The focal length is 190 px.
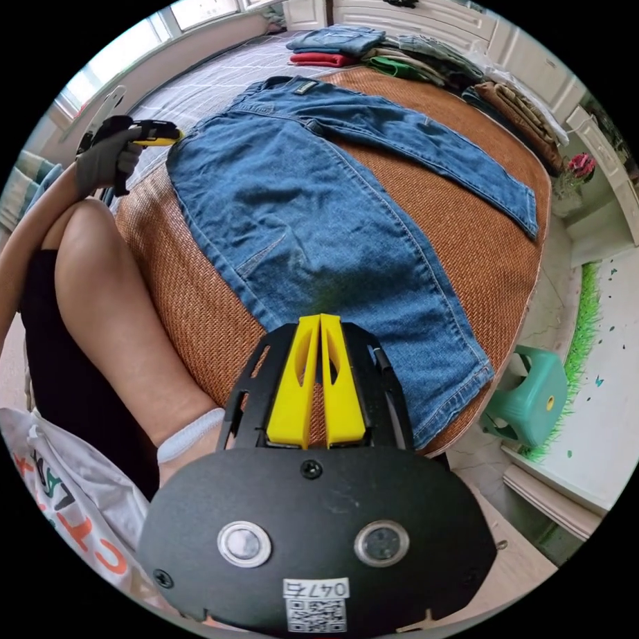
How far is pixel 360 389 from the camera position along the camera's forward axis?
0.074 meters

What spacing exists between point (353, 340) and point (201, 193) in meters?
0.294

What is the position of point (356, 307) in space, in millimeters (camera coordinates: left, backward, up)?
(-36, -186, 12)

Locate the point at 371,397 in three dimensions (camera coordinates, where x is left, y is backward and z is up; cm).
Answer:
(-2.0, -7.1, -3.0)

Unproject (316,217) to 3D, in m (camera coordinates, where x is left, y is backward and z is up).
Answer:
(0.004, -0.201, 0.113)

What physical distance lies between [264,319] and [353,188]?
0.594 feet

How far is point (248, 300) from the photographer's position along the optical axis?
0.194 metres

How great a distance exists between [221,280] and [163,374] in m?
0.120

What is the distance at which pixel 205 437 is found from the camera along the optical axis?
14.1 centimetres

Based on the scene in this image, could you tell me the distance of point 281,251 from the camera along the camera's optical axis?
0.196m

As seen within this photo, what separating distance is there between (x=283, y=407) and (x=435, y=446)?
0.658 feet

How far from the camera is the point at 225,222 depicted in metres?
0.208

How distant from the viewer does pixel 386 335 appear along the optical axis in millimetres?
181

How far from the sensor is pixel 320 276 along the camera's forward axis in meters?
0.188

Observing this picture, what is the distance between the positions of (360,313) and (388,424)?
0.132 meters

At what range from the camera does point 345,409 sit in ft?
0.221

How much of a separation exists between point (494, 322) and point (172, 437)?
14.70 inches

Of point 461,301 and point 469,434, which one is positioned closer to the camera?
point 461,301

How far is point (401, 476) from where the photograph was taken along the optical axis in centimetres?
4.0

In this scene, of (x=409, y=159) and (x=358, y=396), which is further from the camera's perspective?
(x=409, y=159)

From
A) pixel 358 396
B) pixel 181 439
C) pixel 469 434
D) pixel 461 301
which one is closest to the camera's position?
pixel 358 396

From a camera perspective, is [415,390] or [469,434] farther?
[469,434]

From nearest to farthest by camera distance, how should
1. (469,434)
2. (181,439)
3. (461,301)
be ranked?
1. (181,439)
2. (461,301)
3. (469,434)
